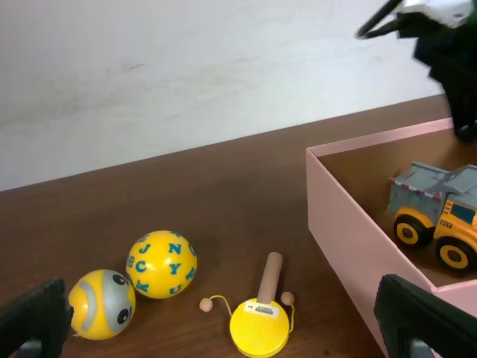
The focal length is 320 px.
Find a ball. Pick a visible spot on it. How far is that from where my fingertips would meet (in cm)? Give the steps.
Where the fingertips would meet: at (222, 294), depth ≈ 9.5 cm
Ball: at (161, 259), depth ≈ 28.1 cm
Forward = object depth - fingertip depth = 28.1 - 9.5 = 18.6 cm
Right of the fingertips ≈ -5.5 cm
Down from the fingertips ≈ 3.5 cm
Distance = √(forward² + right² + down²) = √(18.6² + (-5.5)² + 3.5²) = 19.7 cm
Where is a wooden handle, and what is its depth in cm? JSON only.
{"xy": [274, 262], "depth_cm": 31.4}
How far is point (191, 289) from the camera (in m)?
0.32
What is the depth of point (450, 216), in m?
0.23
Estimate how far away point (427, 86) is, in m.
0.65
